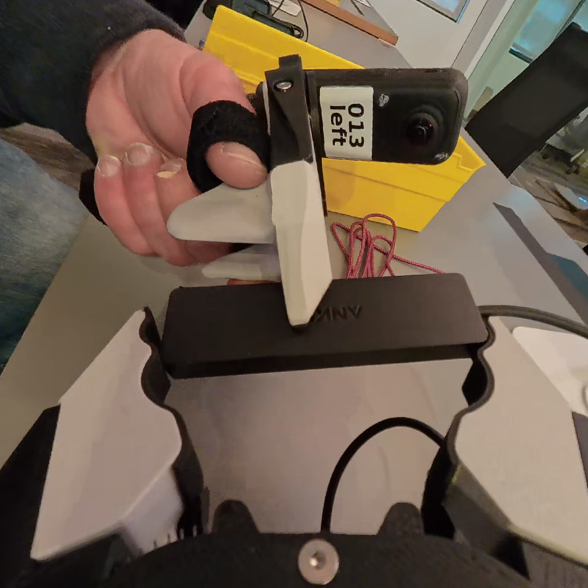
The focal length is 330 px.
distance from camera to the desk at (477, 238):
19.3in
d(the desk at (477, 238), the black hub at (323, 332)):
18.7in
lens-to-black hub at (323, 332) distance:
4.3in
